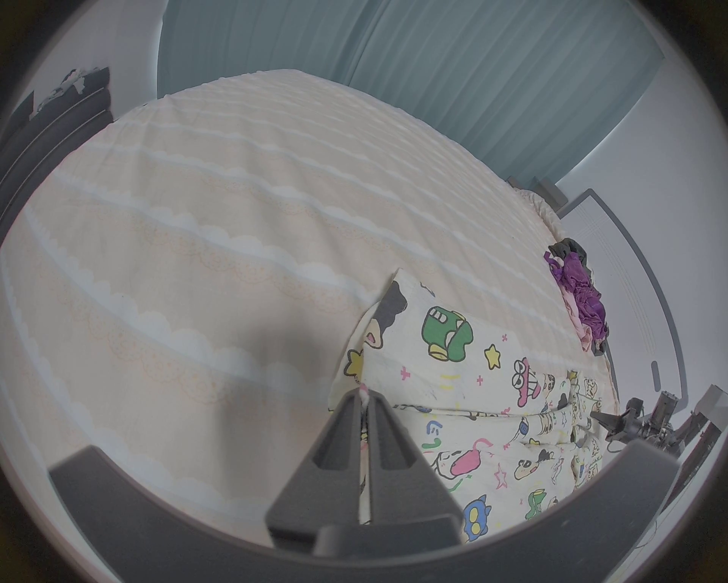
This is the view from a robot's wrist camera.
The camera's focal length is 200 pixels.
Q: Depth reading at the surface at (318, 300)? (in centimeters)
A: 13.3
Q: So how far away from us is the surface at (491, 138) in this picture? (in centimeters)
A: 95.8
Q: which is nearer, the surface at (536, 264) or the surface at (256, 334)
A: surface at (256, 334)
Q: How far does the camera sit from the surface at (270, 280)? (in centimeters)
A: 12.6
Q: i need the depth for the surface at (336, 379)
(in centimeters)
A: 11.4
